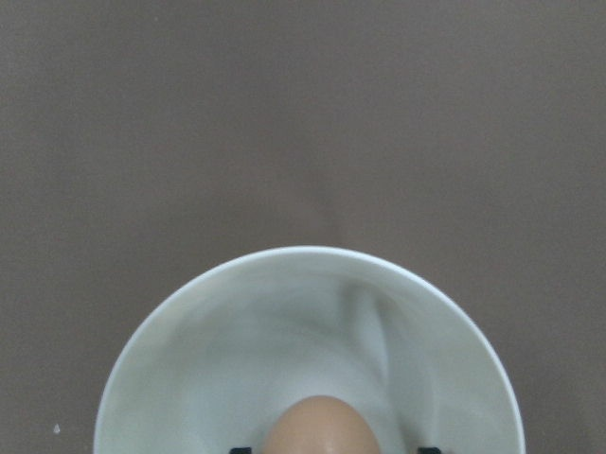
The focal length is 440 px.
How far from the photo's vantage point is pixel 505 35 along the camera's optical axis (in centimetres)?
17.3

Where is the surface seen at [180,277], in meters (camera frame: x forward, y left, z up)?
(0.174, 0.049, -0.019)

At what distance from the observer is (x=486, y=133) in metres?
0.173

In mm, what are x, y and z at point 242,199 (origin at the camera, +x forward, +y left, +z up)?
(174, 24, 12)

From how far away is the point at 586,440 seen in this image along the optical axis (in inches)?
6.70

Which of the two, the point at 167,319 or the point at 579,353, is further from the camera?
the point at 579,353

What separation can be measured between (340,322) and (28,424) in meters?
0.131

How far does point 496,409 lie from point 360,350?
4.9cm

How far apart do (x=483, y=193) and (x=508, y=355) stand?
0.064m

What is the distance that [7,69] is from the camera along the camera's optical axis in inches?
6.97

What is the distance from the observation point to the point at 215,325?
0.161 meters

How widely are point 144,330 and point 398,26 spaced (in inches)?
5.80

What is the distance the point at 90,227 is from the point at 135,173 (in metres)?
0.028

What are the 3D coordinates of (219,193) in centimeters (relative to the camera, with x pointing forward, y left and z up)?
(17.5, 3.3, 1.4)

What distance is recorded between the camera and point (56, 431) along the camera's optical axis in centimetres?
17.4

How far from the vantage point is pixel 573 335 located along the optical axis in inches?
6.73

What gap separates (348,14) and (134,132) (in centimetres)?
9.7

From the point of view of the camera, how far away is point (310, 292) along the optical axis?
164mm

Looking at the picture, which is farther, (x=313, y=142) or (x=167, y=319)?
(x=313, y=142)

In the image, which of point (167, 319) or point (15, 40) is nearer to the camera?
point (167, 319)

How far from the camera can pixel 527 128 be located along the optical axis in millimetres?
173
